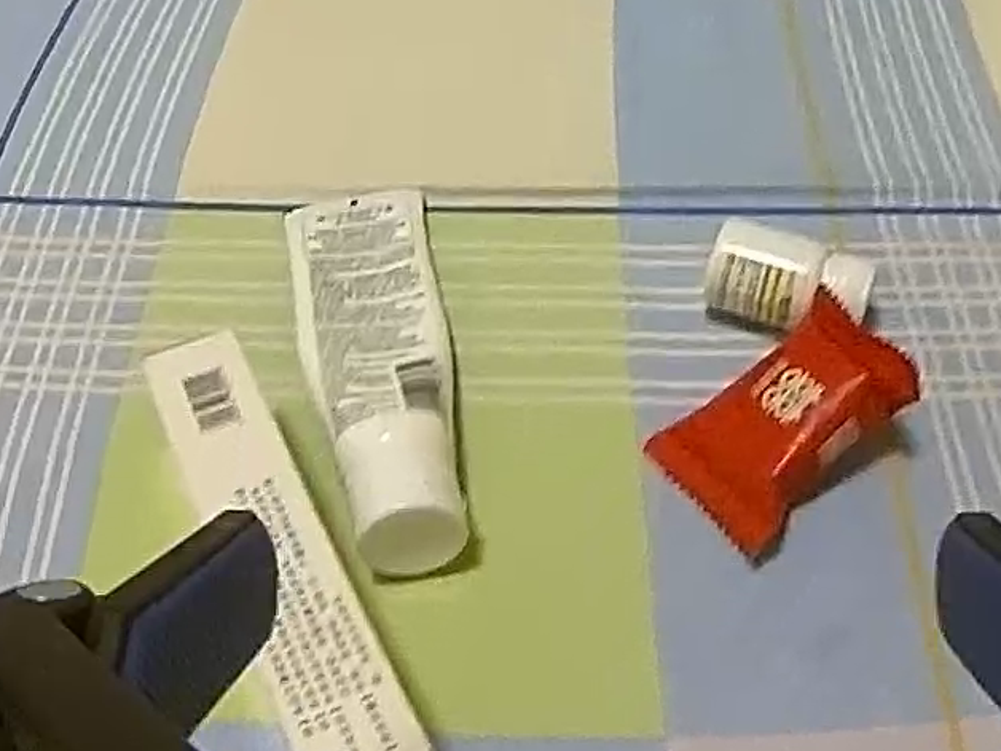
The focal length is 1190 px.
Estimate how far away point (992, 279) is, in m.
0.37
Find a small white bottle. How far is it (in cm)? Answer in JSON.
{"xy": [761, 279], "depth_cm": 34.0}
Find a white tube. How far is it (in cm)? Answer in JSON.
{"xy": [370, 322], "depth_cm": 33.4}
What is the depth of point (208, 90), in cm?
41.2
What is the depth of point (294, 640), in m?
0.23
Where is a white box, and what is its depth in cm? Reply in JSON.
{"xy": [362, 747], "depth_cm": 22.0}
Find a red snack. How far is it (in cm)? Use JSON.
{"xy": [751, 452], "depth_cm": 30.3}
